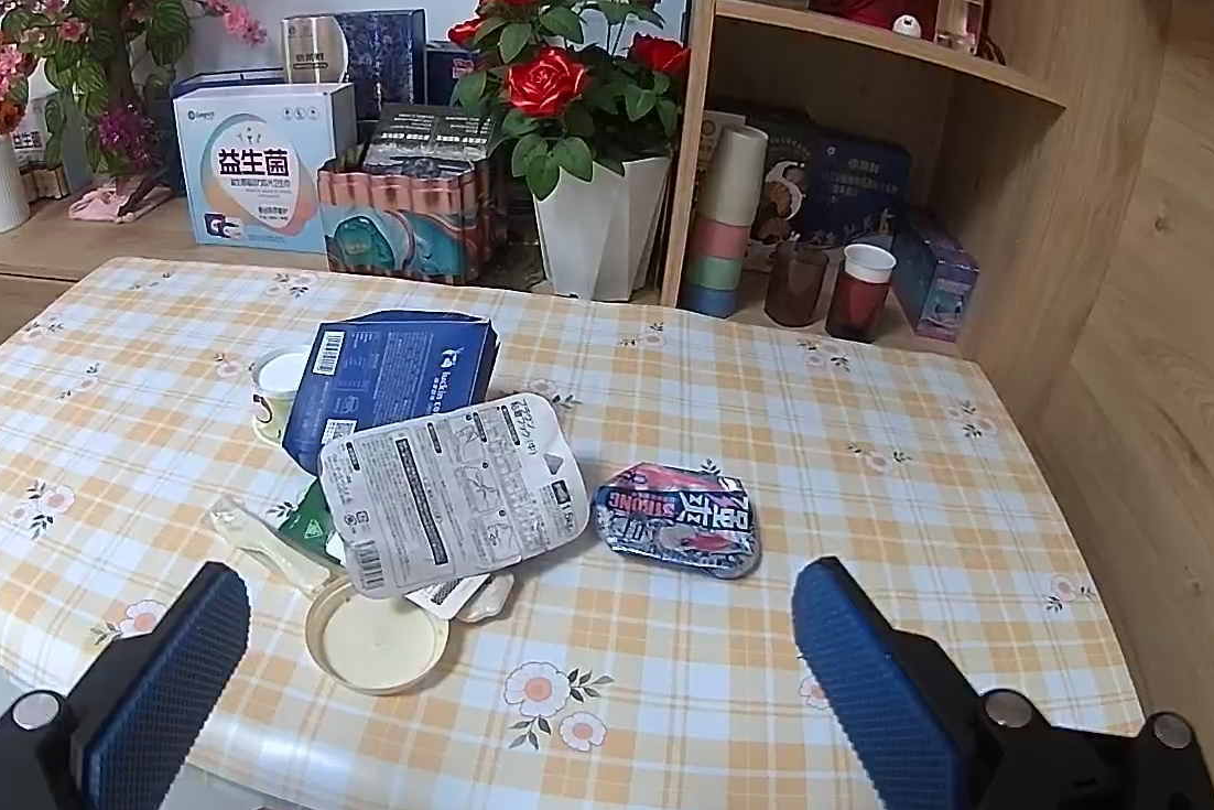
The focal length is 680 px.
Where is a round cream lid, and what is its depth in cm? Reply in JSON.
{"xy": [377, 641], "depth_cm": 40.4}
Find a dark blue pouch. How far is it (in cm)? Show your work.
Location: (391, 380)
Opposite edges: (289, 414), (491, 321)
Size in pixels = sqrt((491 - 289)^2 + (414 - 321)^2) = 222 px
Real size ≈ 17.5 cm
Distance = focal length * real size / size in pixels = 680 * 17.5 / 222 = 53.6 cm
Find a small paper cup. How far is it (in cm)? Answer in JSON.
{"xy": [281, 391], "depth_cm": 53.3}
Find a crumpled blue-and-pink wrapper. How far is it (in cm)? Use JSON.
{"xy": [678, 520], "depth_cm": 47.3}
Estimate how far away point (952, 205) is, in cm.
82.3
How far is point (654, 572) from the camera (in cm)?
45.9
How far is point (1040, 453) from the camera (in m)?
0.695
